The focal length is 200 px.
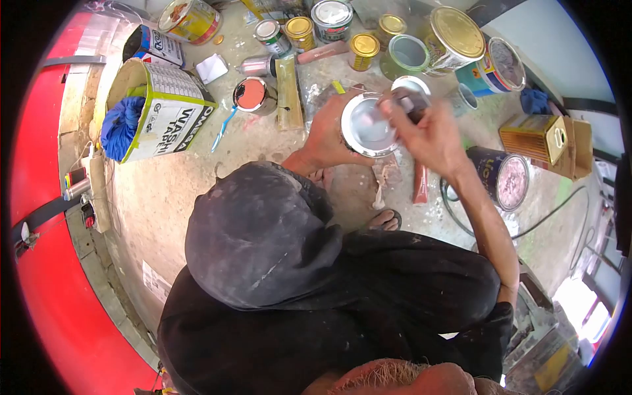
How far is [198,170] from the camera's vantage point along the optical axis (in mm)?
644

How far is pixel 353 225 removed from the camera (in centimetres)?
65.0

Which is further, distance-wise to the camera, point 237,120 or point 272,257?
point 237,120

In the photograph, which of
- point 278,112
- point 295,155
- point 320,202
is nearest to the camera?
point 295,155

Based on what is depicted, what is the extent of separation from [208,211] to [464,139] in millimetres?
718

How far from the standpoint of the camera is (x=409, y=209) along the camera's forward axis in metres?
0.623

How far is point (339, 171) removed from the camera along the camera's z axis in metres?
0.602

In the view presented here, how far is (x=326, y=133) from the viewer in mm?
312

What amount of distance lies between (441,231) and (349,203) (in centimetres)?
36.5

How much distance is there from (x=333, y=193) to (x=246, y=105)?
1.184 ft

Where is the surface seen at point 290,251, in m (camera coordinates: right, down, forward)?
(-0.022, 0.034, 0.143)

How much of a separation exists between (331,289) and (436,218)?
0.523 m

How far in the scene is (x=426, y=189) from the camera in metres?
0.596

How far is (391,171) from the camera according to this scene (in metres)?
0.574

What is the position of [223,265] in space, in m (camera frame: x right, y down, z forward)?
(-0.067, 0.041, 0.124)

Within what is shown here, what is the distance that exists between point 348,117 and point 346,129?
0.019 meters

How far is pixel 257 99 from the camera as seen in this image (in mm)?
459

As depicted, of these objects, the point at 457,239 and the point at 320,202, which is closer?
the point at 320,202

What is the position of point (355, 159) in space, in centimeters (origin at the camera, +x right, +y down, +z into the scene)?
(6.0, -7.9, 34.0)

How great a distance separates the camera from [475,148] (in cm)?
53.7

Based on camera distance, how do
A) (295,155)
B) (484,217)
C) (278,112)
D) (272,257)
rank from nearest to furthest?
(272,257) < (484,217) < (295,155) < (278,112)

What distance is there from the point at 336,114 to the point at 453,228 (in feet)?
2.025

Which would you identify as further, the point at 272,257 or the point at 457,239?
the point at 457,239
